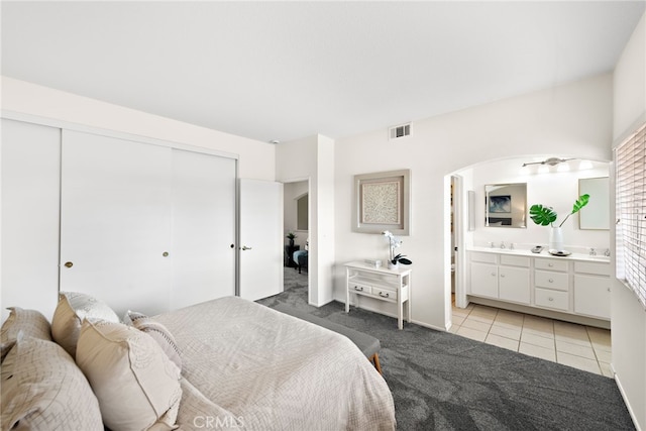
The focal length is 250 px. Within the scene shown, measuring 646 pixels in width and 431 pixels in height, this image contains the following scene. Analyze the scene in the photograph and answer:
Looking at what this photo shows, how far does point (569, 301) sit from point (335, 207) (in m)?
3.17

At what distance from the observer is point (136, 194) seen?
2.89 meters

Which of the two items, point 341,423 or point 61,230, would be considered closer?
point 341,423

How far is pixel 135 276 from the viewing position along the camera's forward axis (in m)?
2.87

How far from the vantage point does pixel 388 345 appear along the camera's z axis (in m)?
2.63

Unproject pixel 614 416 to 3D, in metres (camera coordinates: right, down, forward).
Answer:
(1.97, 1.36, 1.72)

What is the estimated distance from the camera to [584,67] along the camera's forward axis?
2.03m

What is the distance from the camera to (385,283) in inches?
132

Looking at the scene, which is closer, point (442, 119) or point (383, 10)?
point (383, 10)

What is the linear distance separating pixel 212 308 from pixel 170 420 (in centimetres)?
125

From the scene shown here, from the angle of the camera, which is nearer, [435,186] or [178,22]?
[178,22]

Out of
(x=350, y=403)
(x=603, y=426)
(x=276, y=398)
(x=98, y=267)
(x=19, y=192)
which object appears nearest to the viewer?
(x=276, y=398)

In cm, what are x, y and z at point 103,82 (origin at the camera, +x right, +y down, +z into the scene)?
(-198, -120, 229)

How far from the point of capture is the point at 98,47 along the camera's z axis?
5.97ft

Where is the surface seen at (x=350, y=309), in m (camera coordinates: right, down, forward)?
(0.40, 1.36, 3.67)

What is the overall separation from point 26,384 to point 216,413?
1.92 feet

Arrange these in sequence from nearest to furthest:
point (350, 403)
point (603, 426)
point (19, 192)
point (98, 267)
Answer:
point (350, 403) → point (603, 426) → point (19, 192) → point (98, 267)

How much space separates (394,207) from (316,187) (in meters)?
1.16

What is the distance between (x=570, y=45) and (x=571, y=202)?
8.12ft

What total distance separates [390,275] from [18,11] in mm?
3738

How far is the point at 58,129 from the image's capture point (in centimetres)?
244

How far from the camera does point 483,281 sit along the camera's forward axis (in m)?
3.67

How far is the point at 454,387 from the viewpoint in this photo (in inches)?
78.8
